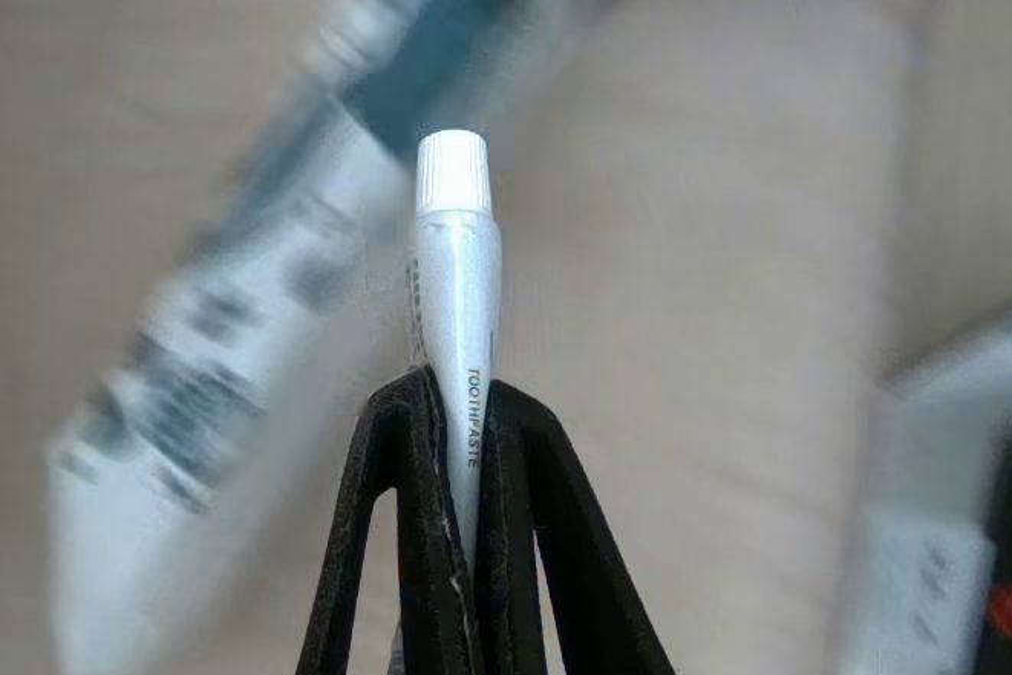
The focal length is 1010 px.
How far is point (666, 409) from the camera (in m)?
0.269
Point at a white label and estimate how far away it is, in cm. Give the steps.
Location: (928, 564)
Endpoints: (911, 654), (934, 516)
Span in the image = √((934 - 911)² + (654 - 516)²) = 140 px
Real span ≈ 9.9 cm
Distance = focal length × real span / span in the image = 1010 × 9.9 / 140 = 71.4 cm
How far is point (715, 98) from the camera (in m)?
0.273
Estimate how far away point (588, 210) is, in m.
0.281
